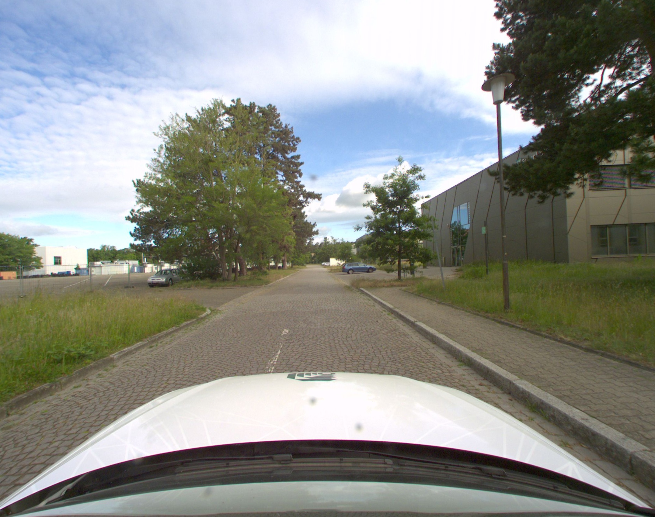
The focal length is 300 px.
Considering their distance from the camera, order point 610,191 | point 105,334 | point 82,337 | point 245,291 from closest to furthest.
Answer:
point 82,337 < point 105,334 < point 245,291 < point 610,191

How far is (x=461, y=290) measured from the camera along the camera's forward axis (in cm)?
994

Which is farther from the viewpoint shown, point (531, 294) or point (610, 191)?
point (610, 191)

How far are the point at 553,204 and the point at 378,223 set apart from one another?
14783 millimetres

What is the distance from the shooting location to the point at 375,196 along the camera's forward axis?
62.4ft

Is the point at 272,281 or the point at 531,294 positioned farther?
the point at 272,281

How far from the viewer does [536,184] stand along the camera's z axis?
1097 centimetres

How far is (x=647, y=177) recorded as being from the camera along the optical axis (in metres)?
6.89

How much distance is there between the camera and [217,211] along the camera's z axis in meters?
21.5

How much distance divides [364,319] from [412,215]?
10.4 metres

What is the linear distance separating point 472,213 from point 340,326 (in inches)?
1231

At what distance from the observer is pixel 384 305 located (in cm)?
1042

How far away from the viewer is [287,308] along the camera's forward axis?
999cm

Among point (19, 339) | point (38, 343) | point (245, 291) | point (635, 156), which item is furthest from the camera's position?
point (245, 291)

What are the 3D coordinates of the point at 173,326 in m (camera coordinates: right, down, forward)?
(-4.15, 1.80, 7.63)

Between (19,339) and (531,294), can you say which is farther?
(531,294)

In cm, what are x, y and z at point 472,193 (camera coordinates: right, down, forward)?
(1567, -699, 3361)

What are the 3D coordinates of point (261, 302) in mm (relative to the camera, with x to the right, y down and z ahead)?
(-2685, 1763, 11671)

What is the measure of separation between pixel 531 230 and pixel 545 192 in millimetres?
15752

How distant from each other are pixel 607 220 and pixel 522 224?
528cm

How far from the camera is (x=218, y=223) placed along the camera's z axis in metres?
20.7

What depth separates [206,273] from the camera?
23318 mm

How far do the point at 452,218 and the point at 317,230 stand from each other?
1214 inches
